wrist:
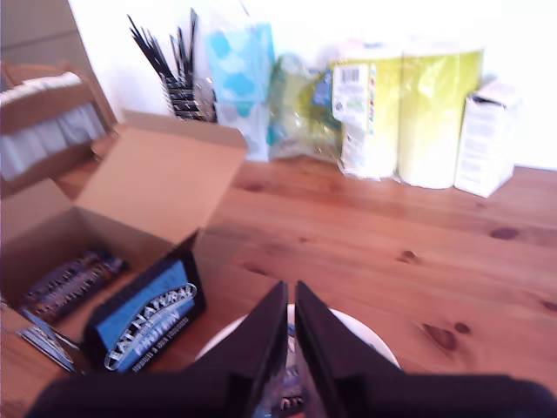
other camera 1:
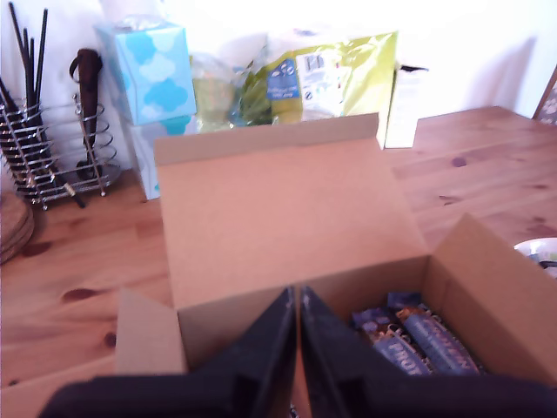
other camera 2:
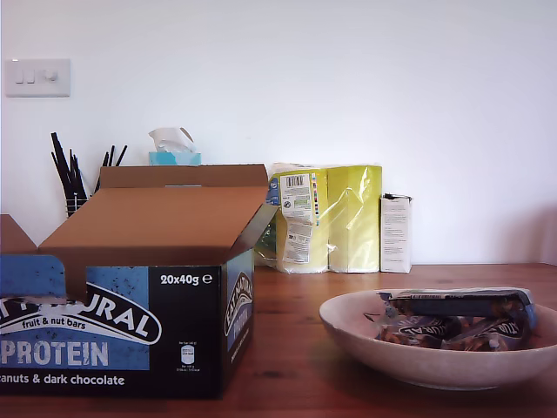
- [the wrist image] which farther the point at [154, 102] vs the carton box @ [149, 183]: The point at [154, 102].
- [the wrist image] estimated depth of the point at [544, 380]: 358 millimetres.
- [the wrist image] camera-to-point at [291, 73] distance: 773 millimetres.
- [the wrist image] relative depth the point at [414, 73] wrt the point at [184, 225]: 132 millimetres.
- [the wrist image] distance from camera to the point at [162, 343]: 424 millimetres.
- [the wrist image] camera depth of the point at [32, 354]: 448 millimetres.
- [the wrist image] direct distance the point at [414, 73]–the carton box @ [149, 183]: 414 millimetres.
